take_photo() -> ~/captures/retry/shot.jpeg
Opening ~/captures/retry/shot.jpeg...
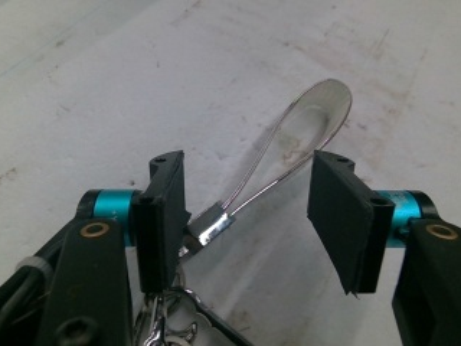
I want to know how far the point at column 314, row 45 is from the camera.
6.6 inches.
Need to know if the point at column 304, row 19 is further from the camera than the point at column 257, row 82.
Yes.
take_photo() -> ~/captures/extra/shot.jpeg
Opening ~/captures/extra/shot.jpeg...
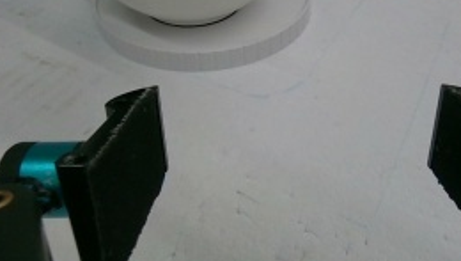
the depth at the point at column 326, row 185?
7.6 inches.
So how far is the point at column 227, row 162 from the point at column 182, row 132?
1.4 inches.
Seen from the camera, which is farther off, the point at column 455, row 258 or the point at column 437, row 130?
The point at column 455, row 258.
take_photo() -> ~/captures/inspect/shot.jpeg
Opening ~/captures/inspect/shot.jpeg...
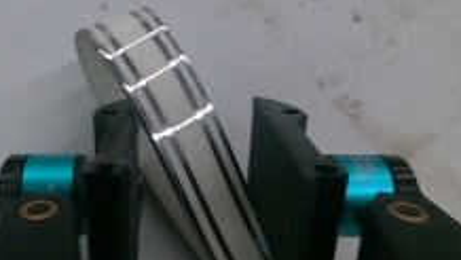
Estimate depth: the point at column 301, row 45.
5.4 inches.
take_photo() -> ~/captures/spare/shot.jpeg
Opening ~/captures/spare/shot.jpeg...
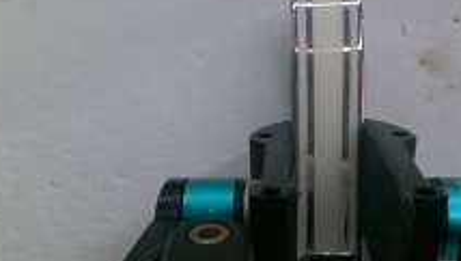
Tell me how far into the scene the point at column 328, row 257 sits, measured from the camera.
3.5 inches.
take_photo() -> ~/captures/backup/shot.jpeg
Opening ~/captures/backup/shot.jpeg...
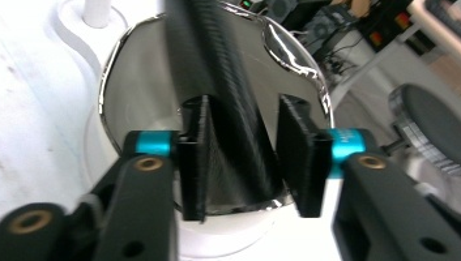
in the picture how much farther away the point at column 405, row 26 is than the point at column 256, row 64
83.3 inches.
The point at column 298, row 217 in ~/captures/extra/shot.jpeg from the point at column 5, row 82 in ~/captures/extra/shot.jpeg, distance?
8.1 inches.
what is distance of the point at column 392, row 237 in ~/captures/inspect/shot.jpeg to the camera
2.7 inches.
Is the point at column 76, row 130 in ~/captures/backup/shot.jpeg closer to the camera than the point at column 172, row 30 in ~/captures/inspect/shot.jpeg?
No.
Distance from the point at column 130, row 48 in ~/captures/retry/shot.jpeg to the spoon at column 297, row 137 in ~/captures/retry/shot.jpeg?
3.6 inches.
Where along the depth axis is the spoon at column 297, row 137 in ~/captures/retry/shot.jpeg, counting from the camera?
5.5 inches.
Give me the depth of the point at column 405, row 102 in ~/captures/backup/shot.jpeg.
33.3 inches.
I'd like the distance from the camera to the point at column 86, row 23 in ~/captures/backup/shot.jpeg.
9.3 inches.
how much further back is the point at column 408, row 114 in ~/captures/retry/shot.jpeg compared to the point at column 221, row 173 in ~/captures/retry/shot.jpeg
1.1 inches.
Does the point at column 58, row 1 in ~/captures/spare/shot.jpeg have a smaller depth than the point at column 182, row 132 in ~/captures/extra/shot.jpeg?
Yes.
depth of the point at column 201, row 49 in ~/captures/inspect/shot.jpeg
5.2 inches.
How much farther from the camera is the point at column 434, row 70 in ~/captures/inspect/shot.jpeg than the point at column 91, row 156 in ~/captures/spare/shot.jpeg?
0.8 inches.
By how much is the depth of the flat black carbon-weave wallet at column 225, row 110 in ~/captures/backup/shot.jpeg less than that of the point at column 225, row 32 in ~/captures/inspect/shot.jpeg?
1.2 inches.
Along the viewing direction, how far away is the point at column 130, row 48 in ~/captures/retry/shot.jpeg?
6.0 inches.
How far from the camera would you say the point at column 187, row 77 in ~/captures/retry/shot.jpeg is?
5.8 inches.
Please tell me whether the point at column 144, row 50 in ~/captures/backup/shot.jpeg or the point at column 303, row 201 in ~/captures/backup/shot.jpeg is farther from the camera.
The point at column 144, row 50 in ~/captures/backup/shot.jpeg.
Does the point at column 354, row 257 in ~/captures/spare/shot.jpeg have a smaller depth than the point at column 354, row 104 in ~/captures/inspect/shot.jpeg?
Yes.
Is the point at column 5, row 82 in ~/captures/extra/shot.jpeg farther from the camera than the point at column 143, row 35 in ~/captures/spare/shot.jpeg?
Yes.
